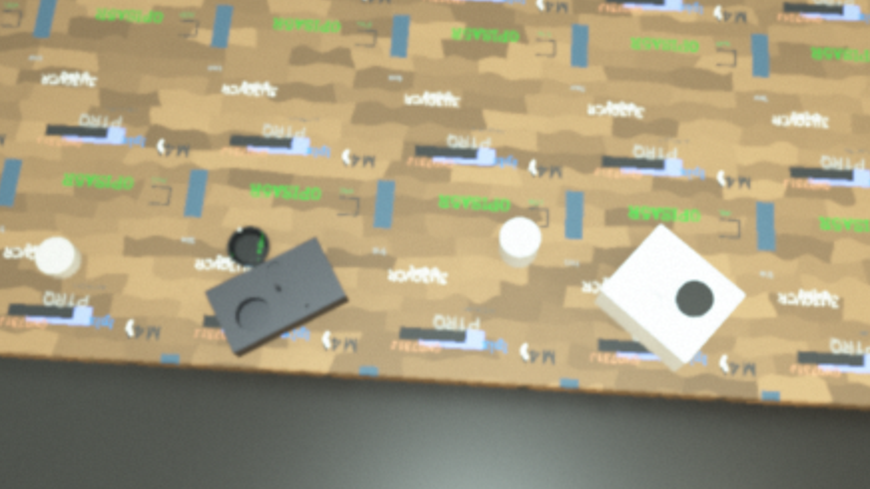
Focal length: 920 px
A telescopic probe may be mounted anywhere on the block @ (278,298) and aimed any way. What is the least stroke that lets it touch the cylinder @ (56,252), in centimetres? approximately 16 centimeters
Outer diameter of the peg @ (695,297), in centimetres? approximately 4 centimeters
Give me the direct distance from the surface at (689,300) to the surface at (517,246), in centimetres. approximately 20 centimeters
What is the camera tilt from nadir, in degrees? approximately 18°
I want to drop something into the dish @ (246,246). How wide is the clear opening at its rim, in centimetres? approximately 4 centimeters
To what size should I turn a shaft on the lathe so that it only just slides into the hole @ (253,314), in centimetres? approximately 4 centimeters
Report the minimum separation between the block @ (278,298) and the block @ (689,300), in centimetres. approximately 28 centimeters
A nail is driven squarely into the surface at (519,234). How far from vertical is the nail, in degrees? approximately 0°
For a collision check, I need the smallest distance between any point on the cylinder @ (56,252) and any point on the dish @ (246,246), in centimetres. approximately 17 centimeters
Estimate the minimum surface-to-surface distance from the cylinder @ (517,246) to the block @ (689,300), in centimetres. approximately 9 centimeters
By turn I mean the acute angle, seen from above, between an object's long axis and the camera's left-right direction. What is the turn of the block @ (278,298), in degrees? approximately 28°
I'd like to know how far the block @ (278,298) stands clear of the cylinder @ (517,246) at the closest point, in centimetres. approximately 18 centimeters
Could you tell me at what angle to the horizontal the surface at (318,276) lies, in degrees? approximately 0°
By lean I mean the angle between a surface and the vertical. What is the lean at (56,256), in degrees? approximately 89°
